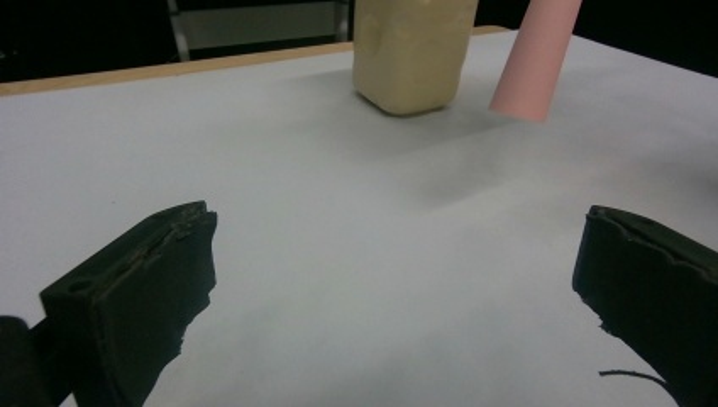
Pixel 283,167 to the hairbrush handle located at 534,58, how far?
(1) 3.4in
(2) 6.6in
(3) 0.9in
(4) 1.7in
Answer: 2
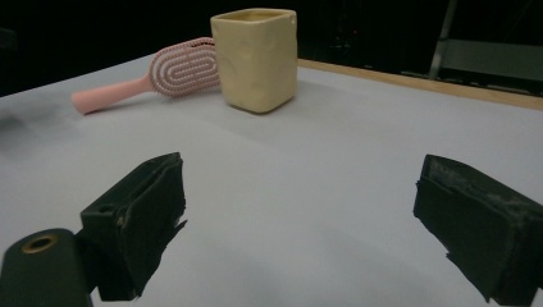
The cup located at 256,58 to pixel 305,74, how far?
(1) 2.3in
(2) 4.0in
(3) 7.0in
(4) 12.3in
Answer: 3
